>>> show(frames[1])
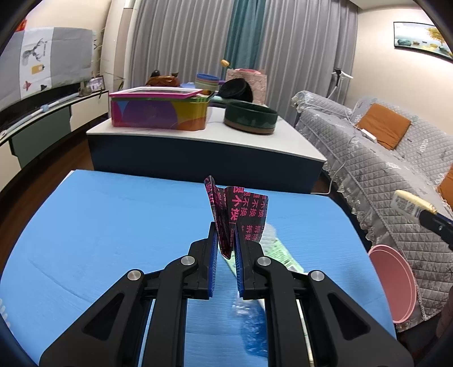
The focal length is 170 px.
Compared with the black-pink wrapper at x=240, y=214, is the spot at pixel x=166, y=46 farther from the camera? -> yes
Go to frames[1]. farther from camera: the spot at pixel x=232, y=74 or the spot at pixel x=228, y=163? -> the spot at pixel x=232, y=74
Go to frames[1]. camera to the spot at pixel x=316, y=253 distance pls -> 262 mm
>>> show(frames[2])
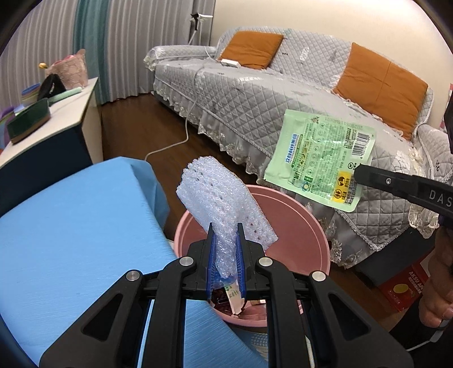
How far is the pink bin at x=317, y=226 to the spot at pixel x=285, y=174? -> 150 mm
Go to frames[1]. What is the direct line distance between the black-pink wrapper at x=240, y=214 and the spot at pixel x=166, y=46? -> 2289 mm
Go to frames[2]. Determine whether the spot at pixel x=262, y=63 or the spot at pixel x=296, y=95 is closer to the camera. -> the spot at pixel x=296, y=95
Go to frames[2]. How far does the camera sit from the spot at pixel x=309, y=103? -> 416 mm
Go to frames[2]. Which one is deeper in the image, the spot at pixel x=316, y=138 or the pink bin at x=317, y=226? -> the pink bin at x=317, y=226
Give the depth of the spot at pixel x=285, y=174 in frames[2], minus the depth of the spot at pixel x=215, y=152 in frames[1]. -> -153 mm
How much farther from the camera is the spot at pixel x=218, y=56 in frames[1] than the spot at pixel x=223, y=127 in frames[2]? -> 896 mm
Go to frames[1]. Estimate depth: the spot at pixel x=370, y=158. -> 668 mm
